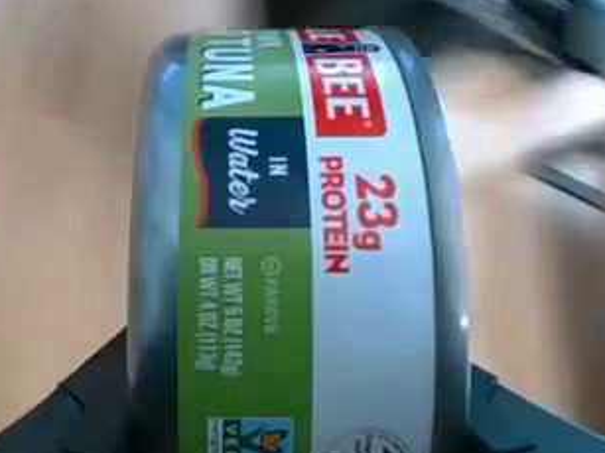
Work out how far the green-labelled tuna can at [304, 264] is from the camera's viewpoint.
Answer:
6.5 cm
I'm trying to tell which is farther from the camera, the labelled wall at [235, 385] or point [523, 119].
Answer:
point [523, 119]
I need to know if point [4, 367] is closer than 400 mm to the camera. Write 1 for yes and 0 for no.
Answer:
1
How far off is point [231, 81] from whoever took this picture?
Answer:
7.4 cm
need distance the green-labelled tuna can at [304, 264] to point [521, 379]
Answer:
26.6 cm
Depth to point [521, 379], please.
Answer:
30.4 cm
